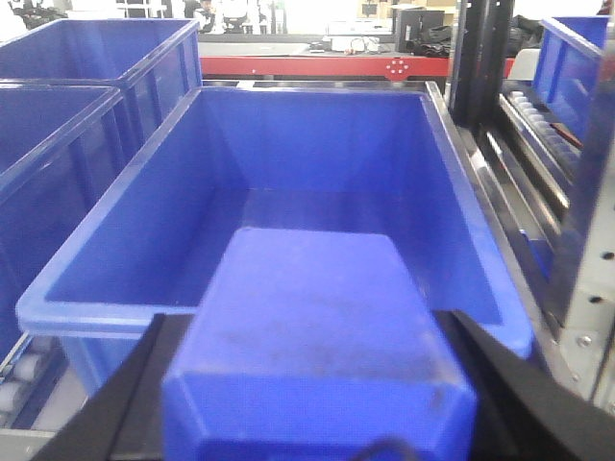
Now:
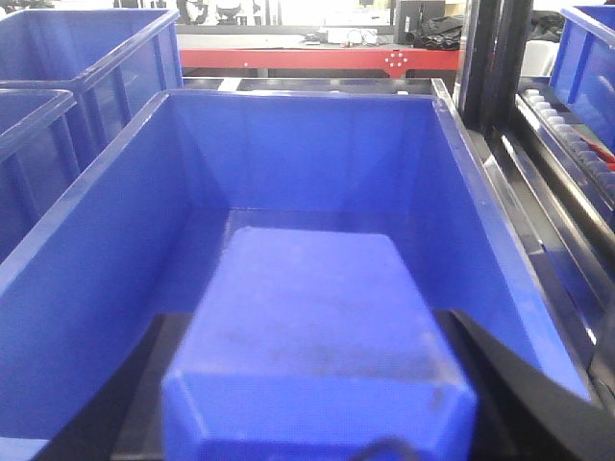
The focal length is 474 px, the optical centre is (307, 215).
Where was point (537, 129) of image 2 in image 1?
[518, 125]
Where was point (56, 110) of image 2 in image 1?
[107, 104]
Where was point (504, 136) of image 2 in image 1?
[488, 132]
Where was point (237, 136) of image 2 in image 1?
[256, 127]
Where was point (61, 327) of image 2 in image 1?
[130, 263]
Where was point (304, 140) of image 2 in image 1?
[312, 130]
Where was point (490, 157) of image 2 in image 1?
[476, 149]
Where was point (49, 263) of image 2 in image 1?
[123, 212]
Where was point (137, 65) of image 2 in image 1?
[165, 68]
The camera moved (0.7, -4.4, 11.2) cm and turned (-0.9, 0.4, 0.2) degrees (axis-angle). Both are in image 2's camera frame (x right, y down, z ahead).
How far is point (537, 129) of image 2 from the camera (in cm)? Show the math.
Same point in image 1: (518, 125)
Lens distortion: small
With the camera's turn undone = (518, 125) rotated by (0.9, -0.4, -0.2) degrees = (514, 117)
Disparity in x = 514 - 537 = -23 px
Pixels from centre = 514 - 307 = 207 px
Depth = (focal length * move right - pixels from centre * move ahead) / disparity = (474 * 0.7 - 207 * 11.2) / (-23) = (331.8 - 2318.4) / (-23) = -1986.6 / (-23) = 86.4 cm
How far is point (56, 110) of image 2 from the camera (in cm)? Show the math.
Same point in image 1: (107, 104)
Lens distortion: small
With the camera's turn undone = (107, 104) rotated by (0.9, -0.4, -0.2) degrees = (102, 96)
Disparity in x = 102 - 56 = 46 px
Pixels from centre = 102 - 307 = -205 px
Depth = (focal length * move right - pixels from centre * move ahead) / disparity = (474 * 0.7 - (-205) * 11.2) / 46 = (331.8 - (-2296)) / 46 = 2627.8 / 46 = 57.1 cm
